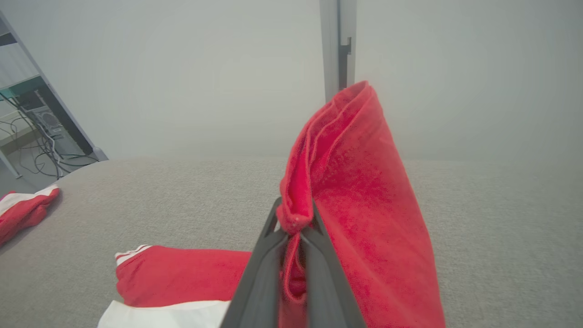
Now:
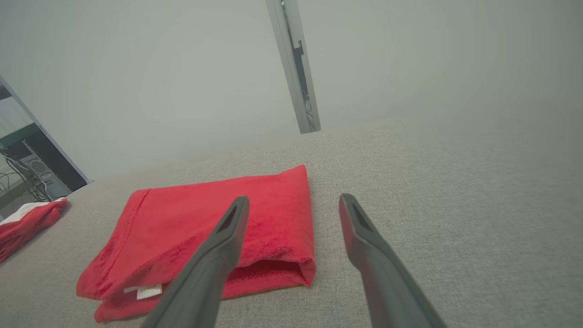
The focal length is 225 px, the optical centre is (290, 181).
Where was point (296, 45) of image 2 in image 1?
[344, 42]
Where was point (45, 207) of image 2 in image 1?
[30, 204]
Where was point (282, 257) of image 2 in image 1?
out of view
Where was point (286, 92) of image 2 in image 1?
[321, 94]
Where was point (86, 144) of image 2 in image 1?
[95, 110]
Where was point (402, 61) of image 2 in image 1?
[467, 83]
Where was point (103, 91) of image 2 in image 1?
[116, 58]
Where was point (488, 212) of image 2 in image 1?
out of view
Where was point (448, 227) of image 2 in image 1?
out of view
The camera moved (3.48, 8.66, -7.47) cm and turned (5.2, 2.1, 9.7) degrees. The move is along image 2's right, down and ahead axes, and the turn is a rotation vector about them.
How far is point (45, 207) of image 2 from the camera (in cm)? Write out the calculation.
Match in image 1: (30, 204)
Lens distortion: too large to triangulate
Depth by eye ≈ 37.9 cm
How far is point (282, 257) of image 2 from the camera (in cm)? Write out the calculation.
Match in image 1: out of view, so can't triangulate
Depth by eye ≈ 15.3 cm
